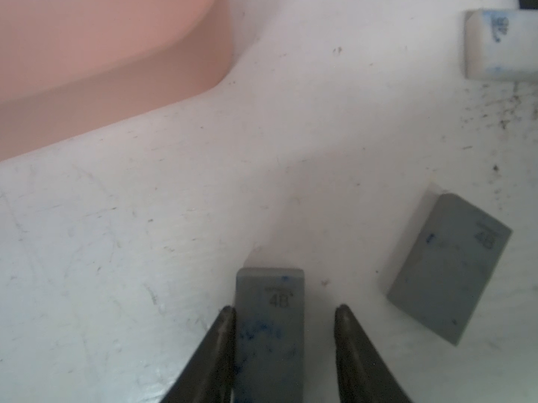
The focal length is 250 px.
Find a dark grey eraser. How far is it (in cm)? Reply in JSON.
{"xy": [443, 277], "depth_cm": 9.1}
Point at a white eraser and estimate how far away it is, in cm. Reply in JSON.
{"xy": [520, 45], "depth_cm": 9.9}
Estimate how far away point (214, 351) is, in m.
0.072
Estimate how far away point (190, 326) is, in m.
0.098
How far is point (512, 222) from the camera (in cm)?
10.1
